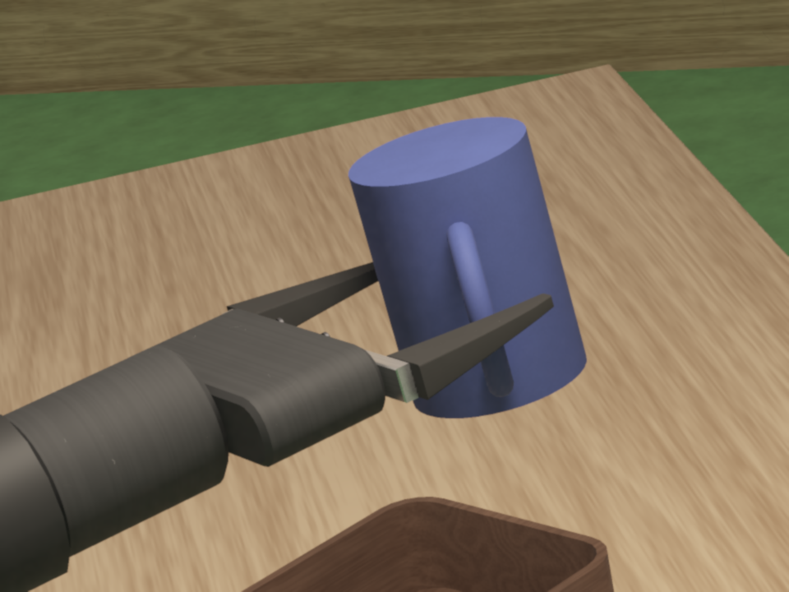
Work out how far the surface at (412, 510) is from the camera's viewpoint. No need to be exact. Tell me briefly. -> It's about 157 centimeters away.
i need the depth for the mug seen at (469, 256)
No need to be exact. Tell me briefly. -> That's 112 centimeters.
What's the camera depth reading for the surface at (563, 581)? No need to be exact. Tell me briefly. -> Its depth is about 146 centimeters.
